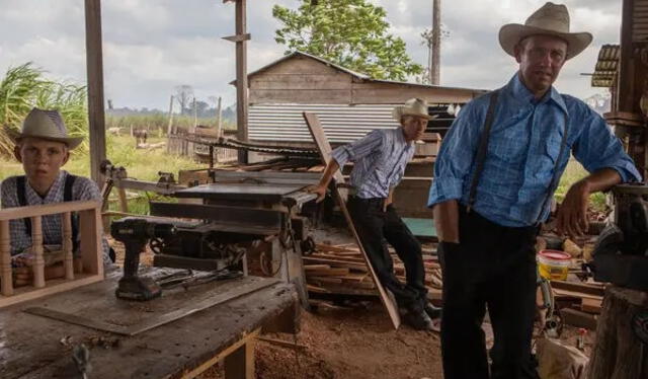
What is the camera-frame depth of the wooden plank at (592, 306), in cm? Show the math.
Edges: (580, 306), (601, 306)
Physical size parallel to the image plane ~ 20.1 cm
Size in pixels = 601 - 580 = 21 px
Focal length ~ 540 px
Depth = focal length * physical size / size in pixels = 540 * 20.1 / 21 = 516.9 cm
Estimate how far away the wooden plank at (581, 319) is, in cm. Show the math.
Edges: (559, 314), (597, 322)
Physical size parallel to the image plane ~ 37.2 cm
Size in pixels = sqrt((597 - 559)**2 + (322 - 314)**2) = 39 px
Depth = focal length * physical size / size in pixels = 540 * 37.2 / 39 = 515.1 cm
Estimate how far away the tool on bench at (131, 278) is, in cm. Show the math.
Edges: (141, 218), (141, 300)
Physical size parallel to the image plane ~ 36.4 cm
Size in pixels = 300 - 218 = 82 px
Depth = focal length * physical size / size in pixels = 540 * 36.4 / 82 = 239.7 cm
